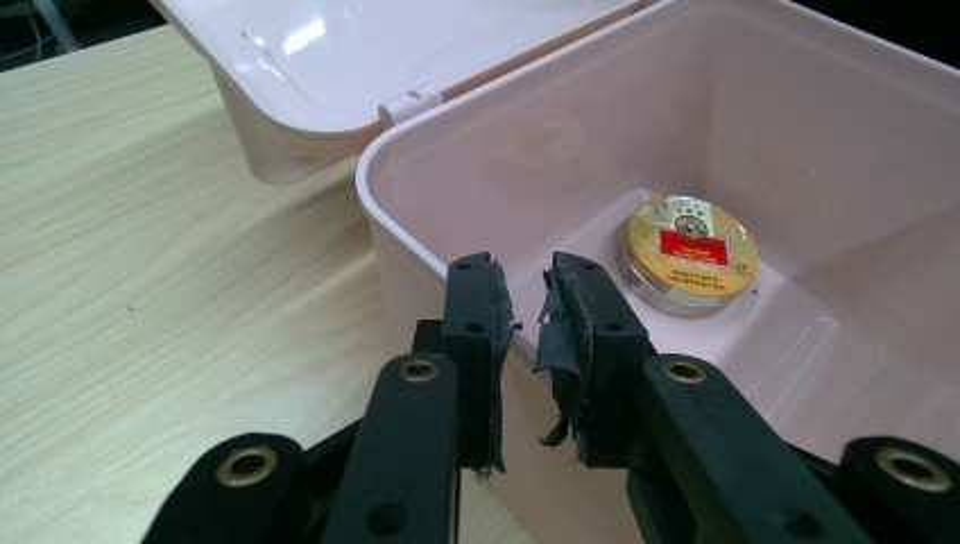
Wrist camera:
How much is the width of the round tin near (689, 255), in cm? Round it. Say it as you would aloud. seven centimetres
Where along the depth axis is the lid near (322, 60), counting from the camera, in cm? Round it. Say it as you would aloud. twenty-four centimetres
Camera-to-box near (732, 103) range, in cm? Round it. Say it as you would aloud. twenty-six centimetres
